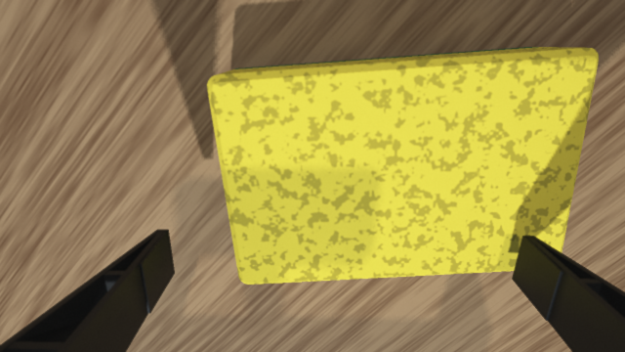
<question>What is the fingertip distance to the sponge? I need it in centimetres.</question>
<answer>~3 centimetres.</answer>
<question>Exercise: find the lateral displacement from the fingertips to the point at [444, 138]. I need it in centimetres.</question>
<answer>3 centimetres to the right.</answer>
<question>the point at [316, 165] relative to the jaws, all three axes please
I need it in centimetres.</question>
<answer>1 centimetre to the left, 3 centimetres up and 1 centimetre forward.</answer>
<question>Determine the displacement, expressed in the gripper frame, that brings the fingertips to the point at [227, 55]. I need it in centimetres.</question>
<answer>4 centimetres to the left, 6 centimetres up and 4 centimetres forward.</answer>
